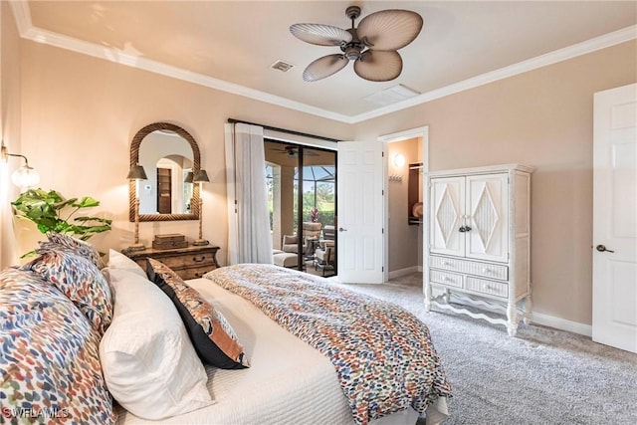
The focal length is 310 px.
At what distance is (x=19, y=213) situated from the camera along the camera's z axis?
2643 mm

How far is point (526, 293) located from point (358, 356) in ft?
9.35

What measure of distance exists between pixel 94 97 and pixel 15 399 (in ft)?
10.8

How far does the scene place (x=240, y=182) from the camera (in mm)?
3947

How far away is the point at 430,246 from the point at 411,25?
8.00 ft

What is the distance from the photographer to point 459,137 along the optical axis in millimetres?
4008

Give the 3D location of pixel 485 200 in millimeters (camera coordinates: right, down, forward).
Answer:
(1741, -125, 3217)

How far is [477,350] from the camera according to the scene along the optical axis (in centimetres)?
270

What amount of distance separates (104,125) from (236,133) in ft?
4.58

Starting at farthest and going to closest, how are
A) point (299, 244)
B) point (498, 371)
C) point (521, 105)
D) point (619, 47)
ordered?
point (299, 244) → point (521, 105) → point (619, 47) → point (498, 371)

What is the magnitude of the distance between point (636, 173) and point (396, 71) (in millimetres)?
2230

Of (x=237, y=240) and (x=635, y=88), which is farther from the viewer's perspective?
(x=237, y=240)

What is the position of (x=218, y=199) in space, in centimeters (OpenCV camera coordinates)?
(-127, -16, 390)

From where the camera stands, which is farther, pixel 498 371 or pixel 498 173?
pixel 498 173

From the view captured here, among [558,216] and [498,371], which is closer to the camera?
[498,371]

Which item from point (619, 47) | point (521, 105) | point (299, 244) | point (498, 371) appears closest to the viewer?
point (498, 371)

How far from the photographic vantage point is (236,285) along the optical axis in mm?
2242

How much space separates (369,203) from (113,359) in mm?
4354

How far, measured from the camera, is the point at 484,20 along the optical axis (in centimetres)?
262

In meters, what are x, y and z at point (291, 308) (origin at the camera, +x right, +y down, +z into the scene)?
(-0.15, 0.53, 1.71)

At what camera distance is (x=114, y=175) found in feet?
10.5

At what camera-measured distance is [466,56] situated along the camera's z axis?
323cm

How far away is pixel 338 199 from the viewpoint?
5.14 metres
